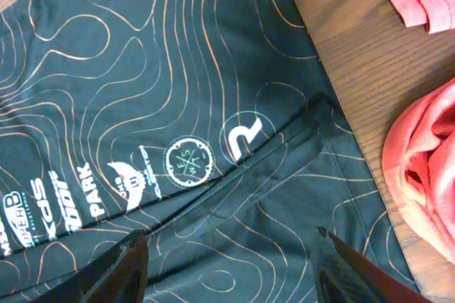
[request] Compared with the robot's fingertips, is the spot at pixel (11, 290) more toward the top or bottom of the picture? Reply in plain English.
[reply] The spot at pixel (11, 290) is closer to the bottom edge than the robot's fingertips.
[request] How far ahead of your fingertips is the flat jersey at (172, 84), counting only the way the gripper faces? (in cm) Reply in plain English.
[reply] The forward distance from the fingertips along the approach axis to the flat jersey at (172, 84) is 15.9 cm.
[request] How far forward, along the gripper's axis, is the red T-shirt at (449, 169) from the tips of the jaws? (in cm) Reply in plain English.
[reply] Along the tool axis, the red T-shirt at (449, 169) sits beyond the tool tip by 7.3 cm.
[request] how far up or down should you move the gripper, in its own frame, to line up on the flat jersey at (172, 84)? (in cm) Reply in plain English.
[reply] For the arm to point straight at the flat jersey at (172, 84), its up/down shift in the gripper frame is 2.6 cm up.
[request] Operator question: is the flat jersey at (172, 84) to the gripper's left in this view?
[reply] Yes
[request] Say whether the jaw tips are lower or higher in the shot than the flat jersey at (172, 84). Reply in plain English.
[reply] The jaw tips are lower in the shot.
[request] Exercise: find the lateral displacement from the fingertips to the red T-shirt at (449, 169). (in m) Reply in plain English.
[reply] The off-center distance of the red T-shirt at (449, 169) from the gripper centerline is 0.133 m to the right.
